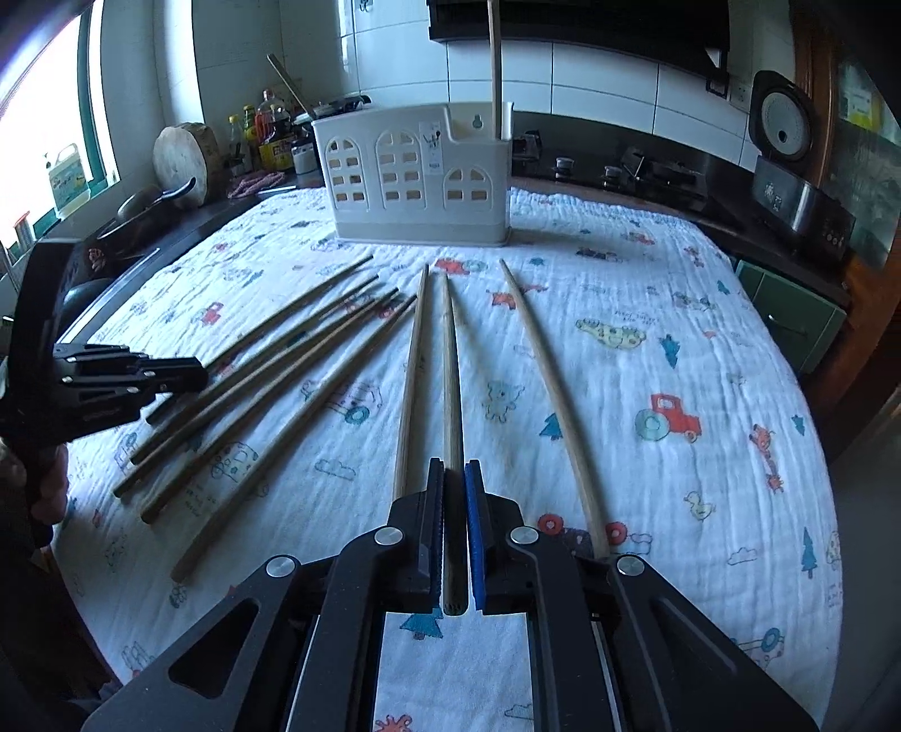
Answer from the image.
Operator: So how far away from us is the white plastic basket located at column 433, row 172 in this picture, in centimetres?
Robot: 27.0
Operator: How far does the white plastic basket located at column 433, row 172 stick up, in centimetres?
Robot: 13.2
